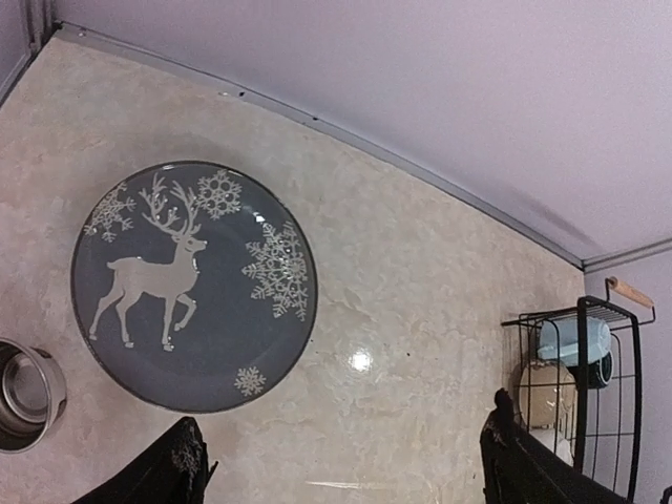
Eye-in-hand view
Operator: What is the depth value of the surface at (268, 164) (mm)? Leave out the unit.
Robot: 405
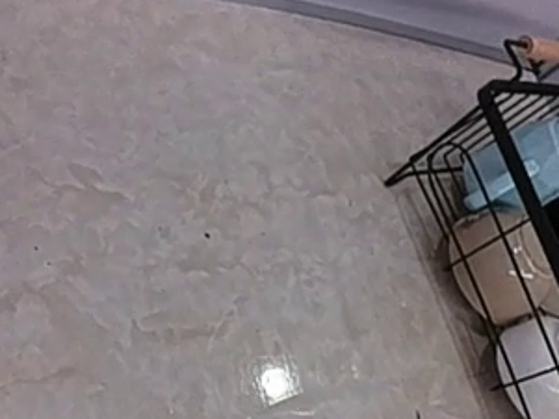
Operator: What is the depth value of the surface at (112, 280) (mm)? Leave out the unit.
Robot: 439
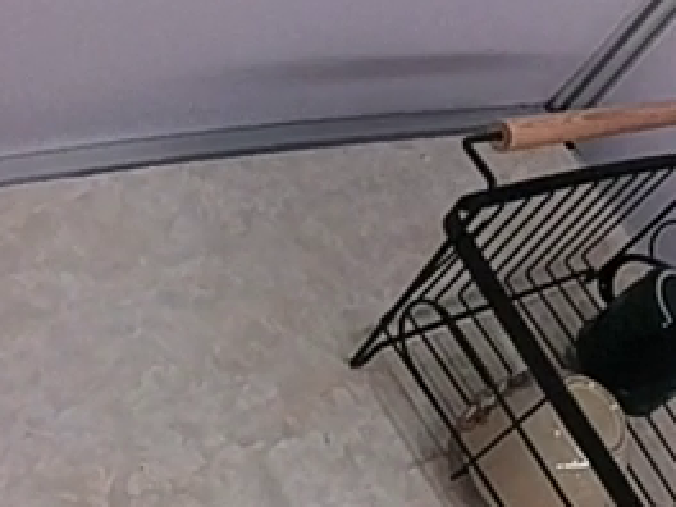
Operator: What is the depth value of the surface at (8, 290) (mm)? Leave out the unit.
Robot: 511
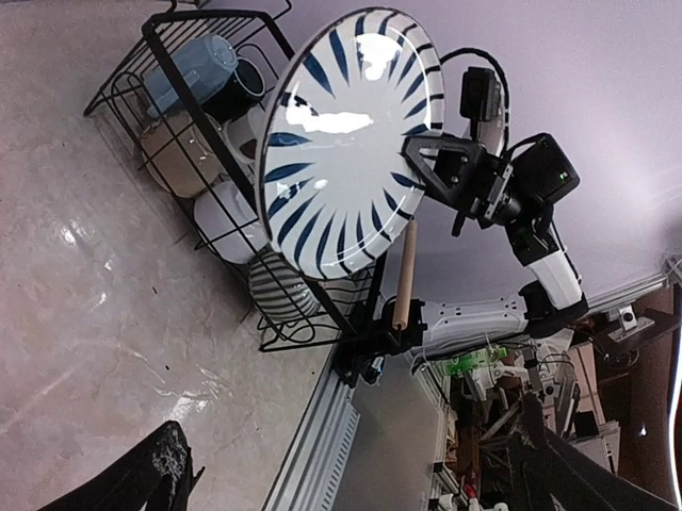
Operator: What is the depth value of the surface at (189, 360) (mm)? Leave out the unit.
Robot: 392
